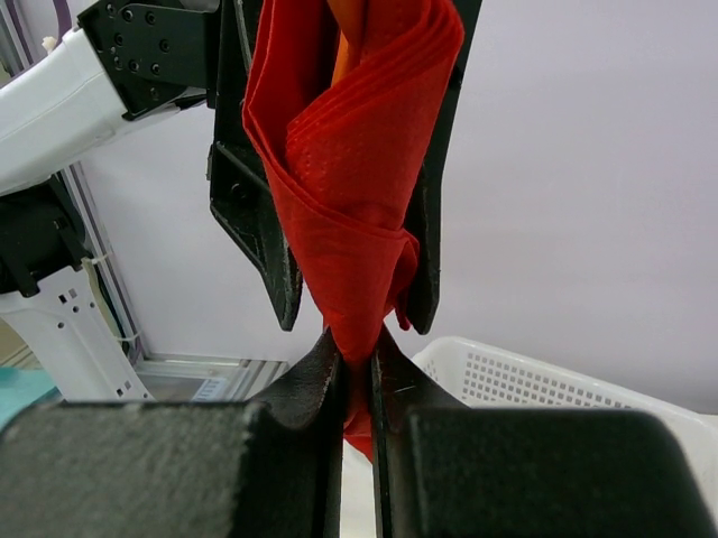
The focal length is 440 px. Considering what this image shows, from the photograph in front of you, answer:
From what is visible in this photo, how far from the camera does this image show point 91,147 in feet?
0.93

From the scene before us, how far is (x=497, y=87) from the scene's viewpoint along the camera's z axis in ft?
1.72

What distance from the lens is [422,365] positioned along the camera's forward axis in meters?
0.59

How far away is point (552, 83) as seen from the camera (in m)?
0.51

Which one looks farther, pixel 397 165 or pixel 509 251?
pixel 509 251

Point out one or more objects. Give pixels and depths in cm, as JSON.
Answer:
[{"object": "white perforated basket", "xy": [539, 382], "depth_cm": 57.2}]

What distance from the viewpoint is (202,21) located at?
0.21 m

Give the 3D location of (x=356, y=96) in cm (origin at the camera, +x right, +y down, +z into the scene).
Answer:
(-0.1, -3.0, 7.5)

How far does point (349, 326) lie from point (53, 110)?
0.895 feet

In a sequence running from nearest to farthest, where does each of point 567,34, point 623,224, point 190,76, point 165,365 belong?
point 190,76, point 567,34, point 623,224, point 165,365

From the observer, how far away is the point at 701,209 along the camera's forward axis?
53.8 cm

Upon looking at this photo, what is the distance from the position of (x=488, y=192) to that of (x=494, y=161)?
4.0 cm

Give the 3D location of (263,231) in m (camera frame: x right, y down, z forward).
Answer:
(-0.035, -0.014, 0.151)

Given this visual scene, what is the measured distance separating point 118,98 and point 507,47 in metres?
0.43

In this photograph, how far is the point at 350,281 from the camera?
0.10 meters

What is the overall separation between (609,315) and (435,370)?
262 millimetres

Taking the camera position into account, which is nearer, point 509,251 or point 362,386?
point 362,386

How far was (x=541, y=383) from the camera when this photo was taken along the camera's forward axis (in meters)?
0.57
